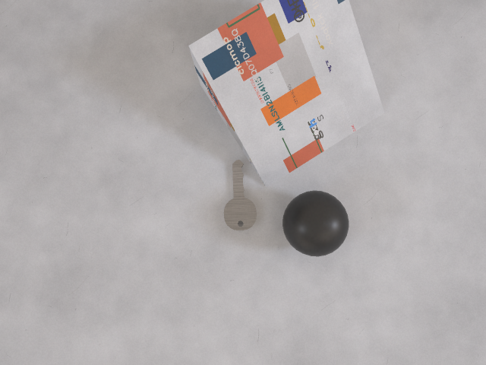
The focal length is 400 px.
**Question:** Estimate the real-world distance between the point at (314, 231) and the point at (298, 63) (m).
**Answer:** 0.11

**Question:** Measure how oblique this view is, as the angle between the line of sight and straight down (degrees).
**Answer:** 7

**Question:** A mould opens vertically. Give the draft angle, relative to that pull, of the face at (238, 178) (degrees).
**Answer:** 90

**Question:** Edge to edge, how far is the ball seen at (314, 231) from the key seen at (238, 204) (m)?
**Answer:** 0.02

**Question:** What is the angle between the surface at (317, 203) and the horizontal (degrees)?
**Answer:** 35

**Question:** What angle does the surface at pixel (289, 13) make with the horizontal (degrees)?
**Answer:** 35

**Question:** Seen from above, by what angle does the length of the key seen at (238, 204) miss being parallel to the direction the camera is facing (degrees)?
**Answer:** 0

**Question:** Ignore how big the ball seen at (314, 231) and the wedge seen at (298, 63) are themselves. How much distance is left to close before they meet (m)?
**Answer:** 0.02

